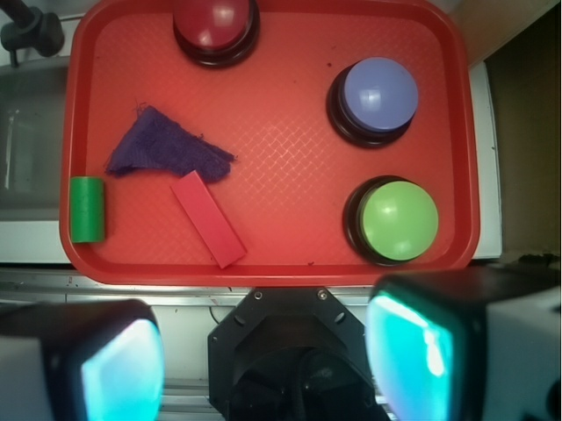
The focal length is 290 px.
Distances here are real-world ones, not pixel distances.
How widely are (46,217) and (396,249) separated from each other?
336 millimetres

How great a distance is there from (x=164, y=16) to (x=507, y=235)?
429mm

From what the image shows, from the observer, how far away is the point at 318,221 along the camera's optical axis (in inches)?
11.04

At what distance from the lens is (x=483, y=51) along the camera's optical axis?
25.4 centimetres

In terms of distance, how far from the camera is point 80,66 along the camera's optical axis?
27.4cm

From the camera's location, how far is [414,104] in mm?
252

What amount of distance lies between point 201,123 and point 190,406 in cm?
27.7

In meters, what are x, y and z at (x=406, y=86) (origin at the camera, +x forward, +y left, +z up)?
(0.252, -0.125, 0.115)

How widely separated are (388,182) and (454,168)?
0.296ft

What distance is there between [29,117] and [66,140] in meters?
0.065

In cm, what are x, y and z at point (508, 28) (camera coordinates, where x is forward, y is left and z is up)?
(21.8, -20.8, 16.1)

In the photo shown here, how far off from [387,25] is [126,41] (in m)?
0.274

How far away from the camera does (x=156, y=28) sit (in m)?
0.287

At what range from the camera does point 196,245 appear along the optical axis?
0.906ft

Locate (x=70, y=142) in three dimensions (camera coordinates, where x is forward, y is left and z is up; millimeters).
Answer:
(267, 188, 69)

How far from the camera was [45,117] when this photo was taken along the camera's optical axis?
0.923ft

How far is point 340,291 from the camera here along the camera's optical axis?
0.921 feet

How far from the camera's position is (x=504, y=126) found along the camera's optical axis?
11.41 inches
